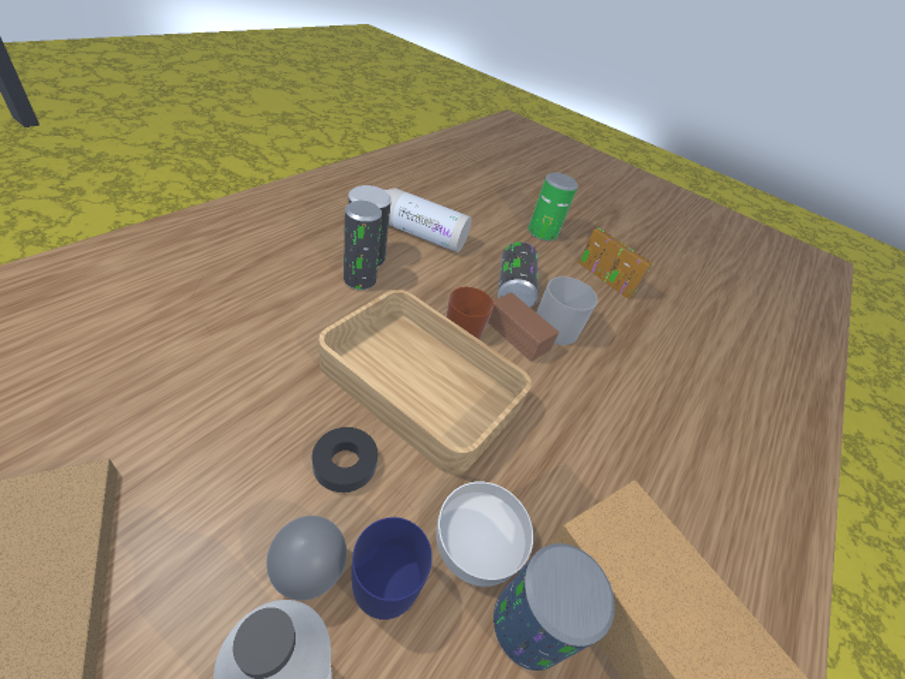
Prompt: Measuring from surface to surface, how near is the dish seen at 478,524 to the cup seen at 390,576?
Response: 2.3 cm

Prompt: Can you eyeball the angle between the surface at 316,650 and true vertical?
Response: 29°

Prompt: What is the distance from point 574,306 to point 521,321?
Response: 12.8 cm

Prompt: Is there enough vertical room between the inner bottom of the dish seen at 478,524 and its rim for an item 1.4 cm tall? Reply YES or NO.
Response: YES

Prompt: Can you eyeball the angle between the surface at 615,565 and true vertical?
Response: 90°

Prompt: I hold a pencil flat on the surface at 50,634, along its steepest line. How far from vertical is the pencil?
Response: 90°

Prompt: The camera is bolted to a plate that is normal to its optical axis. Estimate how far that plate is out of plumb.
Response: 44°

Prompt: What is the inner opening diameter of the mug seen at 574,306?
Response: 7.6 cm

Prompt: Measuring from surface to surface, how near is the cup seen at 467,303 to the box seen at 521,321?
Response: 1.0 cm

